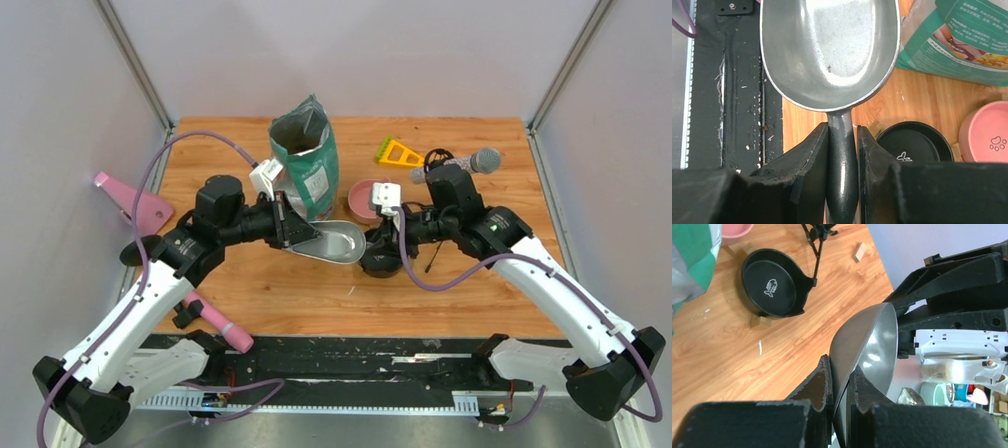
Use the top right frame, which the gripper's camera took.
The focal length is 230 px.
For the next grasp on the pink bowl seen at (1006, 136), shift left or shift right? right
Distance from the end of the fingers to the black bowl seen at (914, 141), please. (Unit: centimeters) 24.7 centimeters
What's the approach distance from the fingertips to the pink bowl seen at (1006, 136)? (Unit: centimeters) 11.6 centimeters
